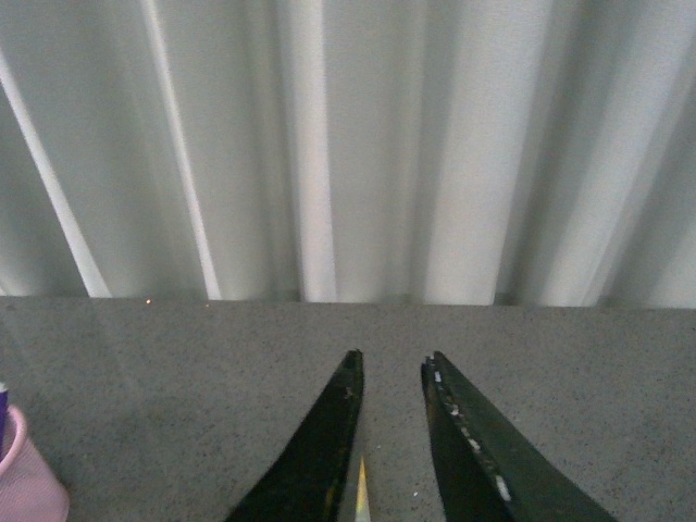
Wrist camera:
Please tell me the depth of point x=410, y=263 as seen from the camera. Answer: 58.2 cm.
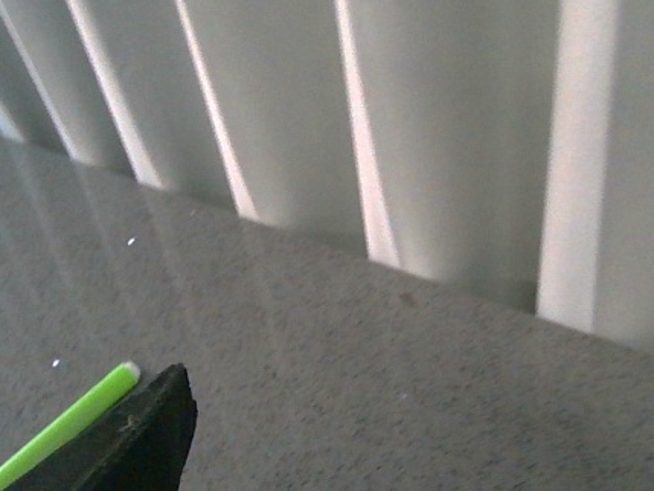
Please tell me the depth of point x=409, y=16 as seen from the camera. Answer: 34.8 cm.
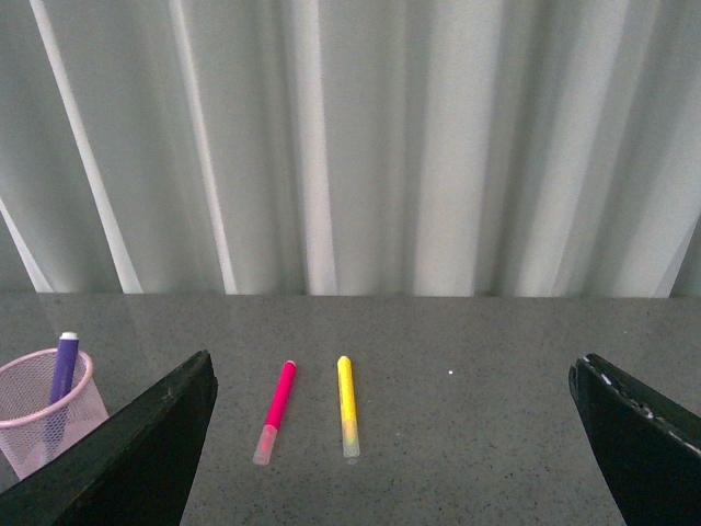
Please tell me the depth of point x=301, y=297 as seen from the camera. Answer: 66.5 cm.
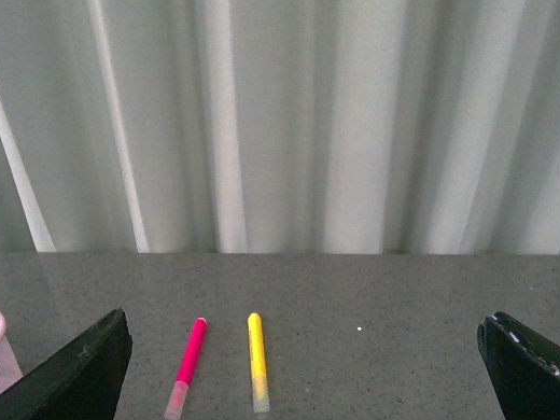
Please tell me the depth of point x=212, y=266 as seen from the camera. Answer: 63.3 cm.
